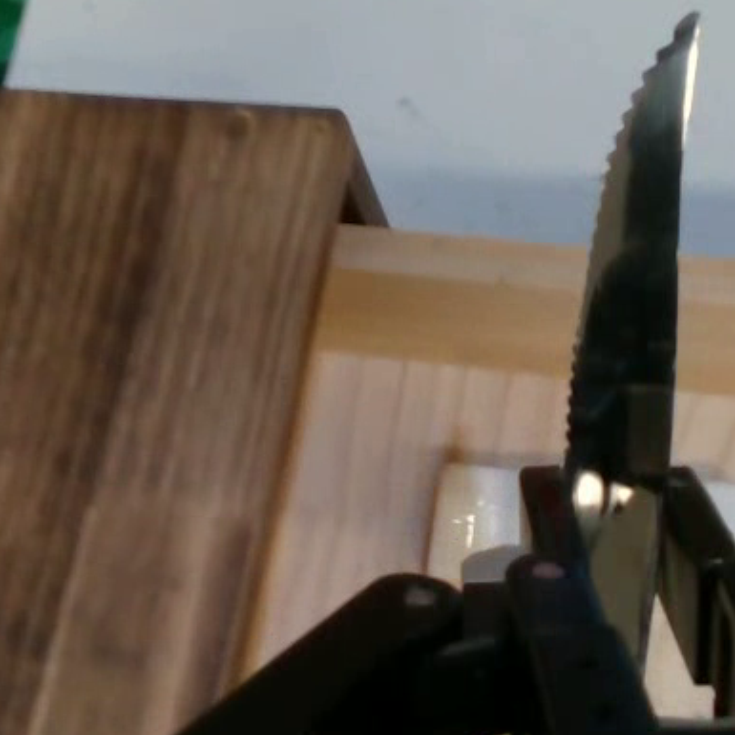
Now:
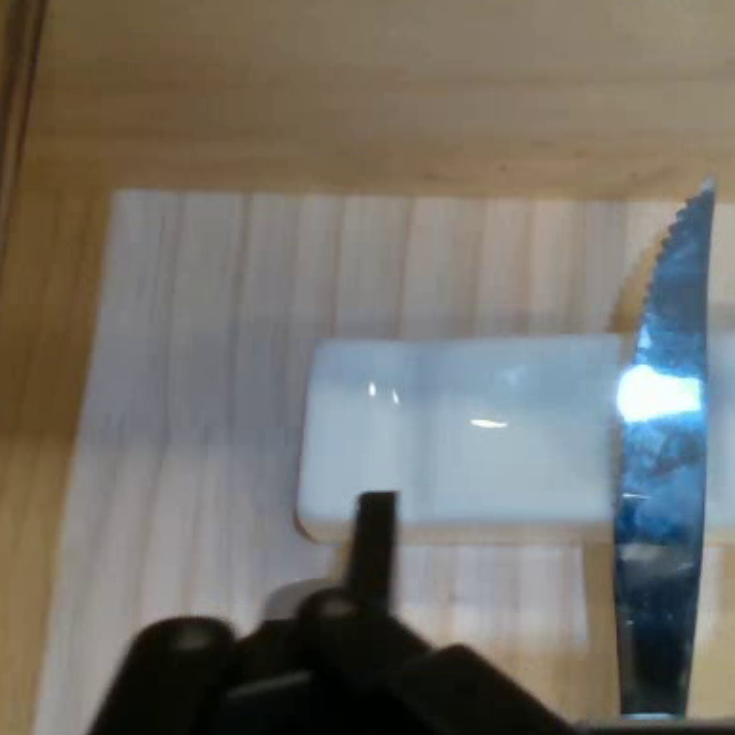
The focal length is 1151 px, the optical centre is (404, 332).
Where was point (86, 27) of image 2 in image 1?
[336, 284]
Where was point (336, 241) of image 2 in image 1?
[459, 398]
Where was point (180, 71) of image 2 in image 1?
[382, 305]
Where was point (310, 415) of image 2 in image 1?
[437, 511]
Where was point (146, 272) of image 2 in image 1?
[336, 406]
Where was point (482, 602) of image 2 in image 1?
hidden
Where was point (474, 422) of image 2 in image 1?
hidden
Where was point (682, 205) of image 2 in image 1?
[684, 395]
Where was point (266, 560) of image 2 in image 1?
hidden
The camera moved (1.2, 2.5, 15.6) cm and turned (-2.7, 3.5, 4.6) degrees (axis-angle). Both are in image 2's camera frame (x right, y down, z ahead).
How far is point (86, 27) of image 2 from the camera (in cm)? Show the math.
In image 1: (336, 284)
Lens distortion: small
Without the rotation = (336, 284) rotated by (2.7, -3.5, -4.6) degrees = (259, 238)
Shift in y = 238 - 27 = 211 px
Pixels from centre = 238 - 332 = -94 px
Depth = (focal length × move down - pixels from centre × move ahead) / shift = (1151 × 2.5 - (-94) × 15.6) / 211 = (2877.5 - (-1466.4)) / 211 = 4343.9 / 211 = 20.6 cm
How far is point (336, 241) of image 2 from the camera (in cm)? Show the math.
In image 1: (459, 398)
Lens distortion: small
Without the rotation = (459, 398) rotated by (2.7, -3.5, -4.6) degrees = (392, 342)
Shift in y = 342 - 241 = 101 px
Pixels from centre = 342 - 332 = 10 px
Depth = (focal length × move down - pixels from centre × move ahead) / shift = (1151 × 2.5 - 10 × 15.6) / 101 = (2877.5 - 156) / 101 = 2721.5 / 101 = 26.9 cm
